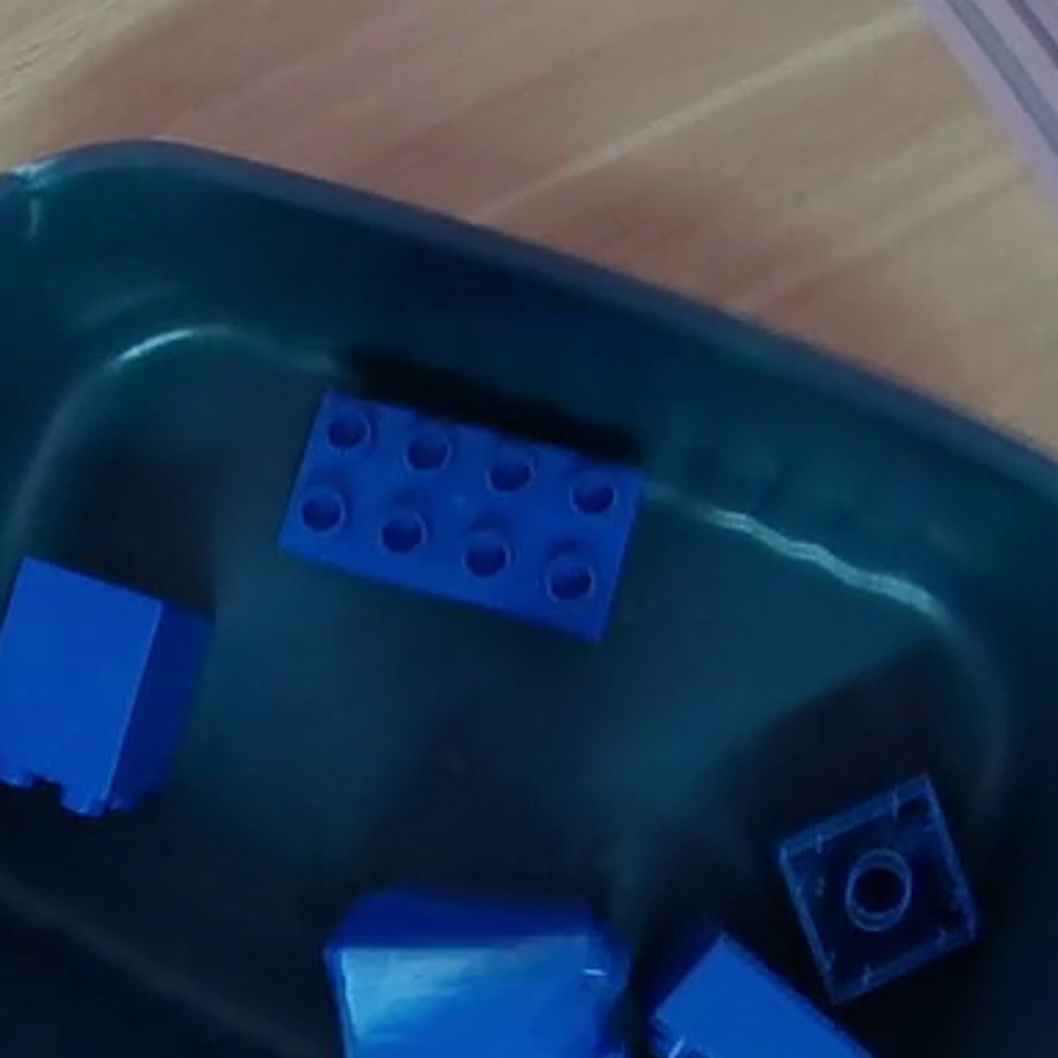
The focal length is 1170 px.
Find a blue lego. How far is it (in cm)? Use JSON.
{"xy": [465, 512], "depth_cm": 21.6}
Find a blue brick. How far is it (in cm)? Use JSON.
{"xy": [879, 885], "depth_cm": 20.1}
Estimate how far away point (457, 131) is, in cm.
25.2
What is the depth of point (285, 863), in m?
0.230
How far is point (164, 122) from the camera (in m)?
0.261
